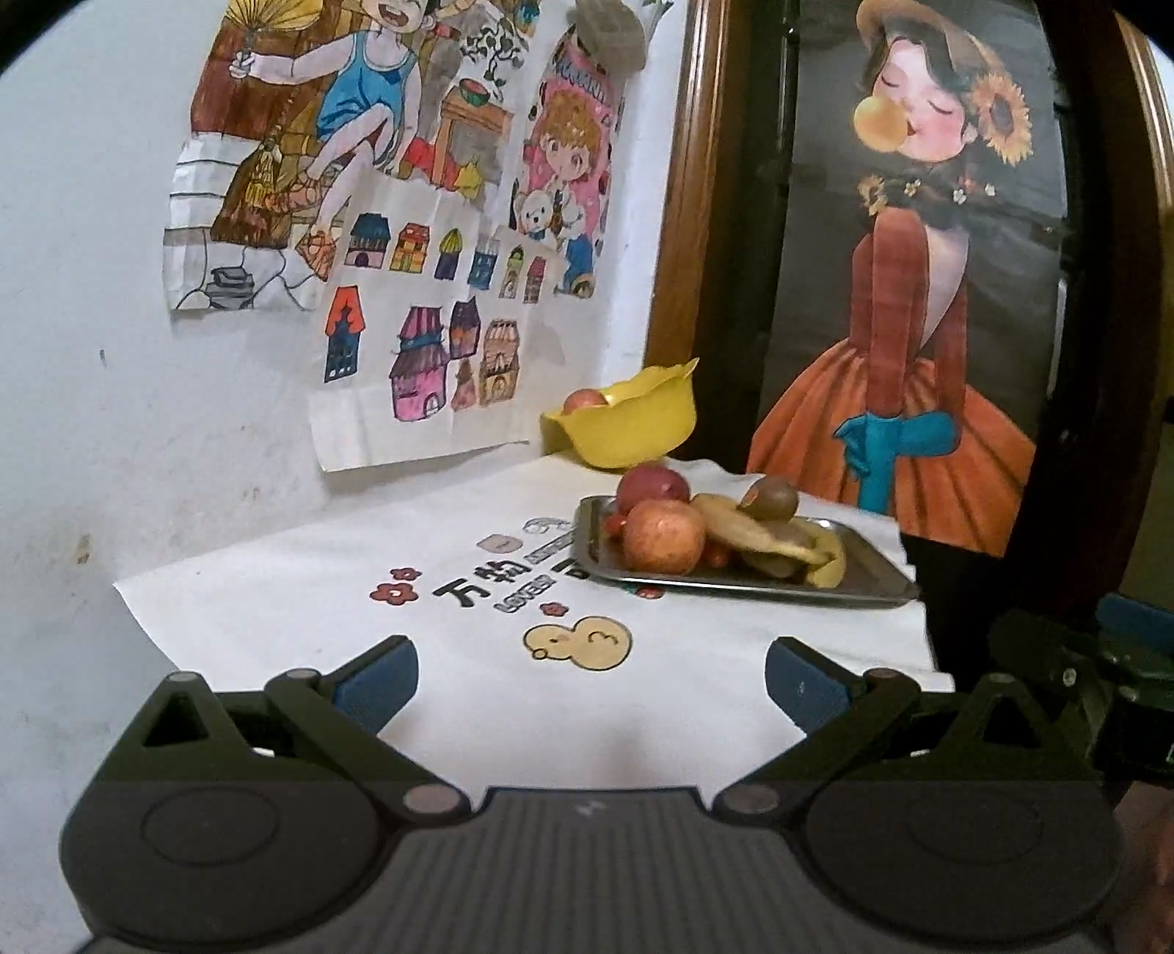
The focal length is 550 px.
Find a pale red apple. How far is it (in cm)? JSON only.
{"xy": [665, 545], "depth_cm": 40.9}
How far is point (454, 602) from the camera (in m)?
0.347
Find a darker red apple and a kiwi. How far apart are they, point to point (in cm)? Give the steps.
Darker red apple: pixel (651, 486), depth: about 48.5 cm
Kiwi: pixel (769, 500), depth: about 48.9 cm
Difference across the image: about 11.2 cm
Depth difference = 48.9 - 48.5 = 0.4 cm
Straight-line distance = sqrt(difference across the image^2 + depth difference^2) = sqrt(11.2^2 + 0.4^2) = 11.2 cm
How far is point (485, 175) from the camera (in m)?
0.497
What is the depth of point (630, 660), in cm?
31.3
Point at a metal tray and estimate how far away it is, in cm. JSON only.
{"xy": [859, 588], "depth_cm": 43.4}
